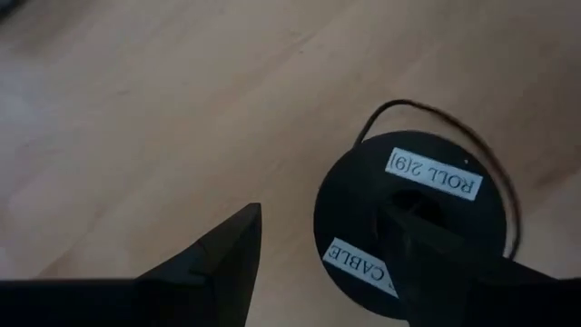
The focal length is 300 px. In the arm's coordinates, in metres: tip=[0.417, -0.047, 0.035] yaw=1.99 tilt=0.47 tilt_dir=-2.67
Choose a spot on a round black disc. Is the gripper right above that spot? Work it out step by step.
Round black disc: pixel (358, 186)
Spot straight below the gripper: (319, 217)
Offset right in the picture ≈ 0.014 m
Offset up in the picture ≈ 0.011 m
Picture right, in the arm's axes = (cos(yaw), sin(yaw)) = (cos(1.99), sin(1.99)) = (-0.407, 0.913)
Picture up, in the arm's axes = (-sin(yaw), cos(yaw)) = (-0.913, -0.407)
Move = offset right × picture right + offset up × picture up = 0.014 × (-0.407, 0.913) + 0.011 × (-0.913, -0.407) = (-0.016, 0.008) m
Target = tip + move = (0.417, -0.047) + (-0.016, 0.008) = (0.401, -0.039) m
Length of the move = √((-0.016)² + 0.008²) = 0.018 m
Lined up (within 0.02 m)? 0.018 < 0.02, so yes
